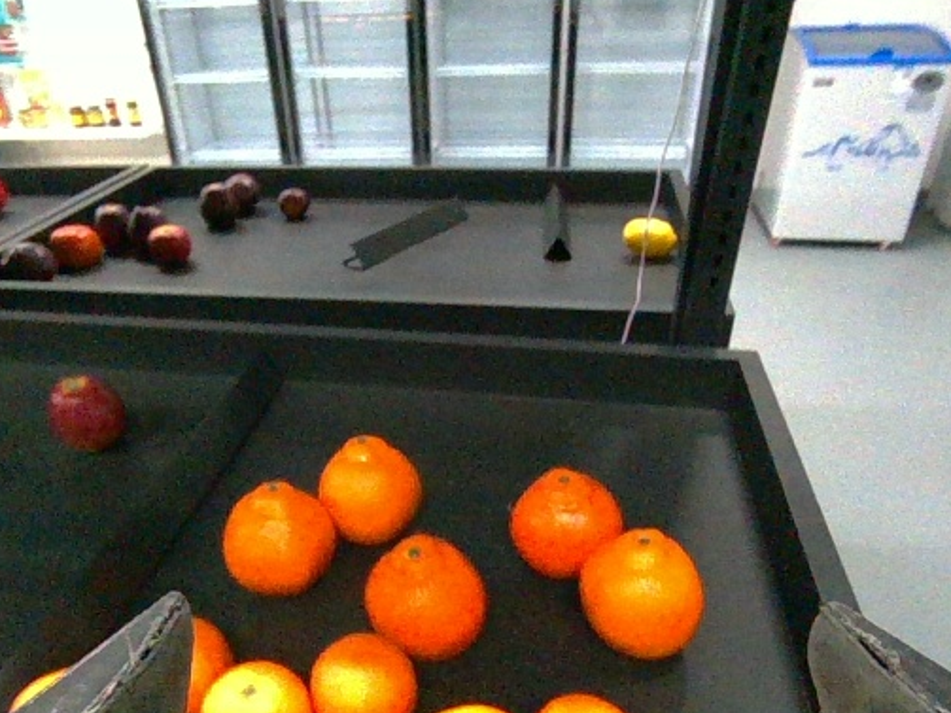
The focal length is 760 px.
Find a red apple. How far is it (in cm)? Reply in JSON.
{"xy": [87, 411], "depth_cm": 87.4}
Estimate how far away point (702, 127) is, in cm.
85.1
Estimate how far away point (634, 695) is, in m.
0.58
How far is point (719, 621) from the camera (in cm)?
64.2
